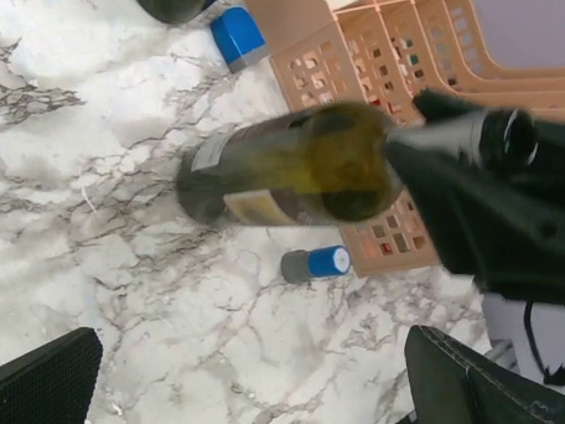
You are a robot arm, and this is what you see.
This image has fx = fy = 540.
Q1. First claim: the wine bottle at <296, 170> is closer to the camera than the small block at <234, 29>. Second claim: the small block at <234, 29> is closer to the camera than the wine bottle at <296, 170>. Which should be rejected, the first claim or the second claim?
A1. the second claim

Q2. In OpenGL-style texture coordinates with v = 0 at the bottom of the image, which has the smaller v, the wine bottle at <296, 170> or the small block at <234, 29>?
A2. the wine bottle

Q3. Does a band rising from the image's bottom edge touch the small block at <234, 29> before it touches the wine bottle at <296, 170>?
A3. no

